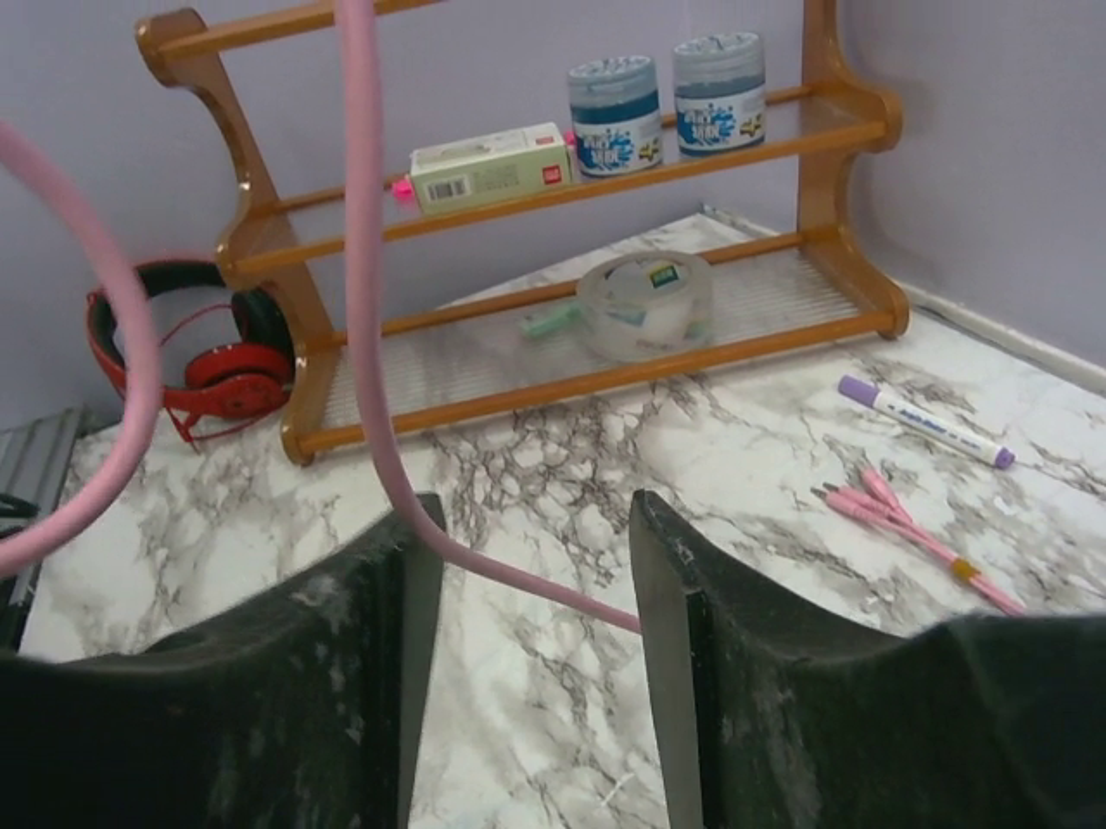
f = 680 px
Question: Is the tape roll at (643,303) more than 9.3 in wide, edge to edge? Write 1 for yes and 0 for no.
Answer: 0

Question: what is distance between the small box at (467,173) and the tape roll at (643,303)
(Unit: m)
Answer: 0.163 m.

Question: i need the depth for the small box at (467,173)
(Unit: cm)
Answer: 47.6 cm.

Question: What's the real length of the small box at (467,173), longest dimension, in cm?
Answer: 11.2 cm.

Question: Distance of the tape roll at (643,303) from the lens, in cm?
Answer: 52.7 cm.

